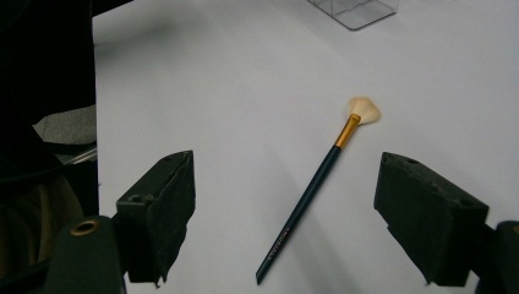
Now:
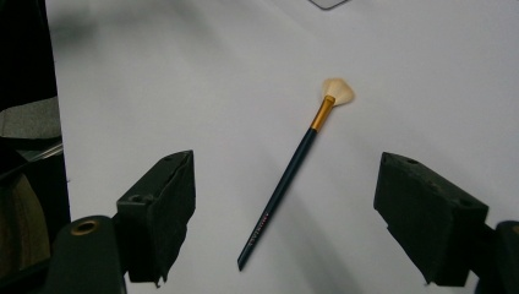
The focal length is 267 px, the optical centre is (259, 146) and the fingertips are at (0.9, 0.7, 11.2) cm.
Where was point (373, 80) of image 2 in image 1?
[401, 100]
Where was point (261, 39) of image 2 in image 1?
[289, 58]
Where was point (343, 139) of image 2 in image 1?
[367, 157]
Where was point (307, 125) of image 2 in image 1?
[332, 142]
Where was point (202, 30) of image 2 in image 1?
[234, 46]
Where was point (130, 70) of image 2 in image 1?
[163, 82]
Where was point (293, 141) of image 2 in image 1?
[316, 158]
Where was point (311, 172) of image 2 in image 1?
[334, 189]
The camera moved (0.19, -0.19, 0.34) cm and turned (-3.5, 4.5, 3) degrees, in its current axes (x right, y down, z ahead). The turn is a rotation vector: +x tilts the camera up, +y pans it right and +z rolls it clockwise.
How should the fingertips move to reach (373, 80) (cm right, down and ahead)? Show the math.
Same point in image 1: (401, 100)
Lens distortion: small
With the camera's turn undone = (401, 100) rotated by (3.5, -4.5, -3) degrees = (374, 78)
Disparity in y = 78 - 80 = -2 px, too small to triangulate
Estimated depth: about 21.9 cm
Right of the camera: about 9.5 cm
Down from the camera: about -5.5 cm
From the fingertips = (right, down, depth) - fingertips = (9.5, -5.5, 21.9) - (0.9, 0.7, 11.2) = (8.6, -6.2, 10.7) cm
Between the fingers? no
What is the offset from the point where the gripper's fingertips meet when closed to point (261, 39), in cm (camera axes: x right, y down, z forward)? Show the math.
Same point in image 1: (289, 58)
Lens distortion: small
With the camera's turn undone = (289, 58) rotated by (3.5, -4.5, -3) degrees = (263, 39)
Disparity in x = 263 - 261 = 2 px, too small to triangulate
Estimated depth: about 27.9 cm
Right of the camera = (x - centre x) * depth / focal length = (261 - 259) * 27.9 / 267 = 0.2 cm
Down from the camera = (y - centre y) * depth / focal length = (39 - 146) * 27.9 / 267 = -11.2 cm
From the fingertips = (right, down, depth) - fingertips = (0.2, -11.2, 27.9) - (0.9, 0.7, 11.2) = (-0.7, -11.9, 16.7) cm
Between the fingers? no
